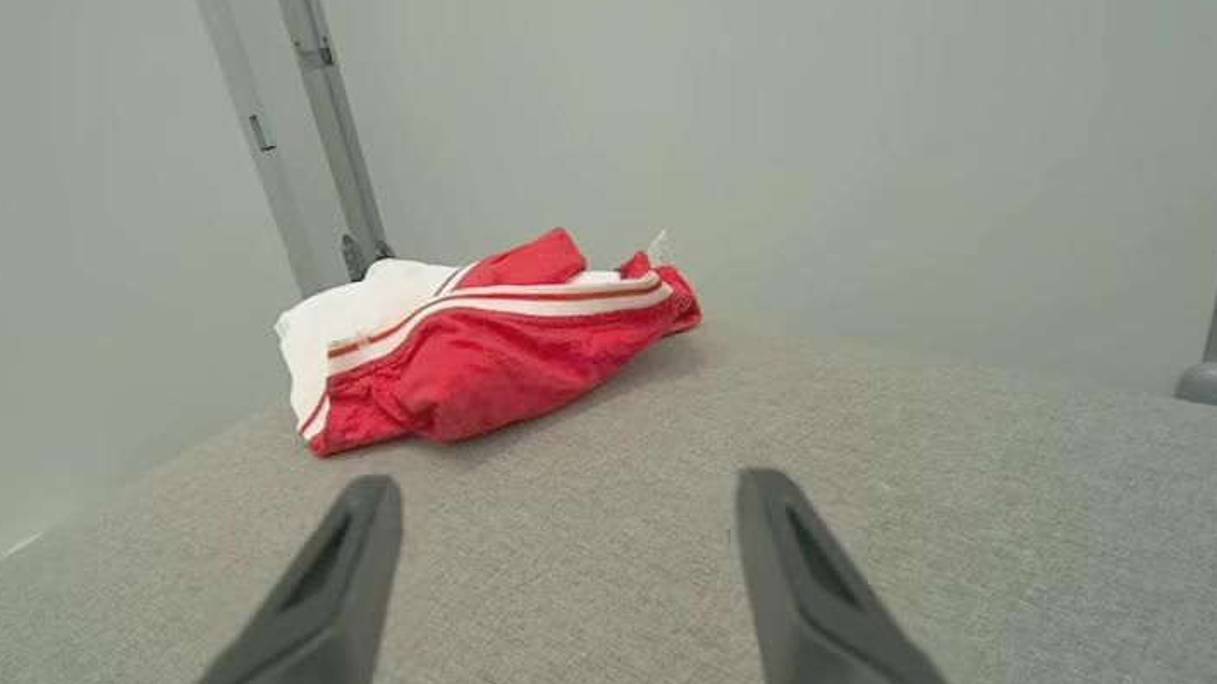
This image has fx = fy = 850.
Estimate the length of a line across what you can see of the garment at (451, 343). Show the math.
Physical span ≈ 21.2 cm
Edges: (289, 372), (694, 301)
Span in pixels = √((694 − 289)² + (372 − 301)²) = 411 px
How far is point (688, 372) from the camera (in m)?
0.418
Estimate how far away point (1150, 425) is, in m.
0.320
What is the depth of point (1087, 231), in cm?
58.8
